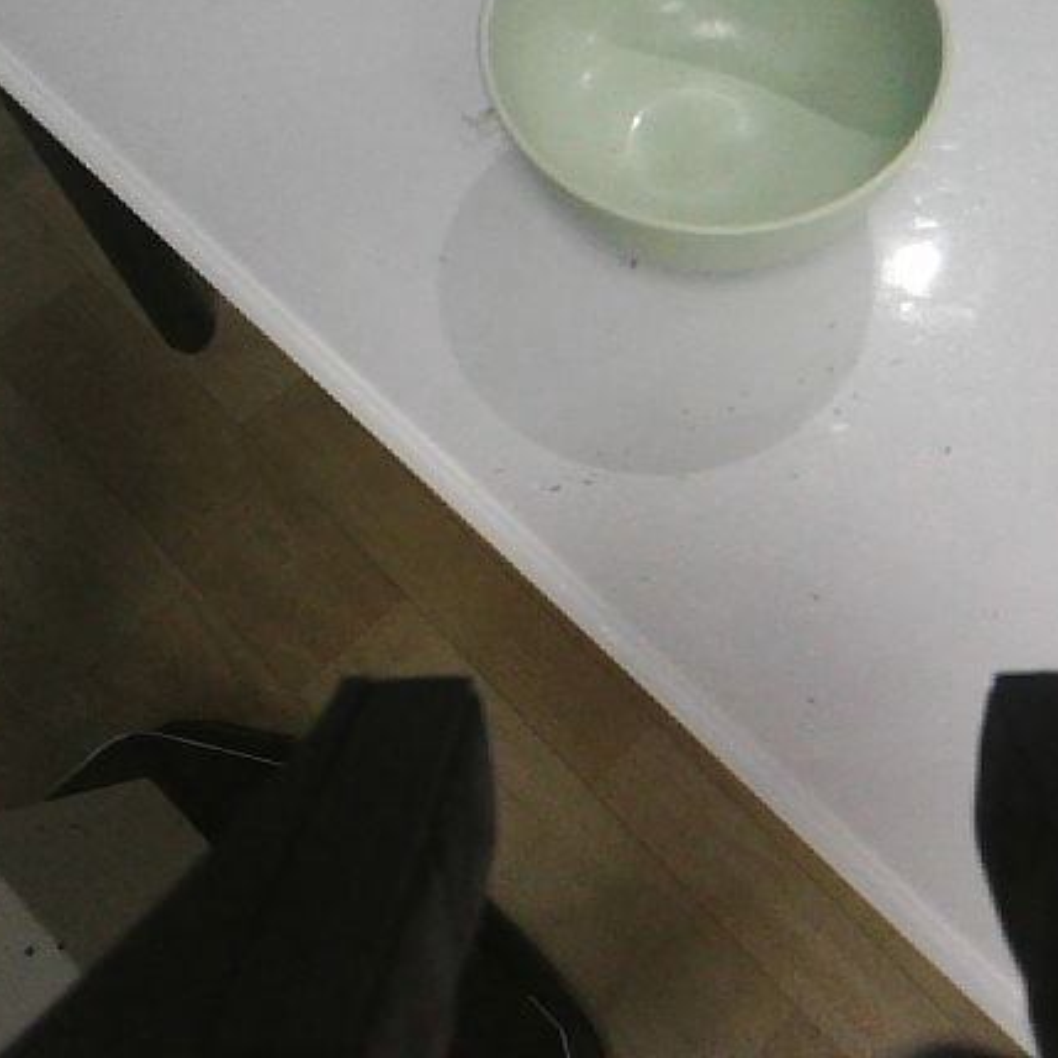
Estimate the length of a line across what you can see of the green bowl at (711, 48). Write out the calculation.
Actual size ≈ 12.8 cm
Edges: (484, 71), (940, 71)
Size in pixels = 940 − 484 = 456 px
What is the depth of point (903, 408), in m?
0.365
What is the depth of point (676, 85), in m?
0.411
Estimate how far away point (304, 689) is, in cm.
108.4
